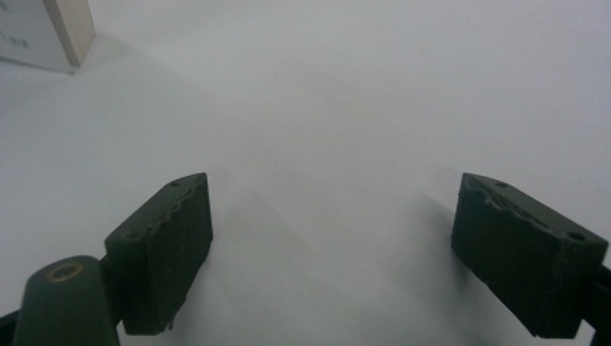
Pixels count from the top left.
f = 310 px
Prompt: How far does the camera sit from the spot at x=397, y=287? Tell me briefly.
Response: Maybe 93 millimetres.

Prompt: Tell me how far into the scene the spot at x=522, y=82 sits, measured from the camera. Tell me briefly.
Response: Somewhere near 133 millimetres.

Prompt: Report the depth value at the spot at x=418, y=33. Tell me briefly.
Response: Approximately 148 millimetres.

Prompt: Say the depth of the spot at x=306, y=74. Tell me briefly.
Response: The camera is 135 millimetres from the spot at x=306, y=74.

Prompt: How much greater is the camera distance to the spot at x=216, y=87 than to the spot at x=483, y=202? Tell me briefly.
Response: 55 millimetres, approximately.

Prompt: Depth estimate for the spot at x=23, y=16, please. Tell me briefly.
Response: Estimated at 117 millimetres.

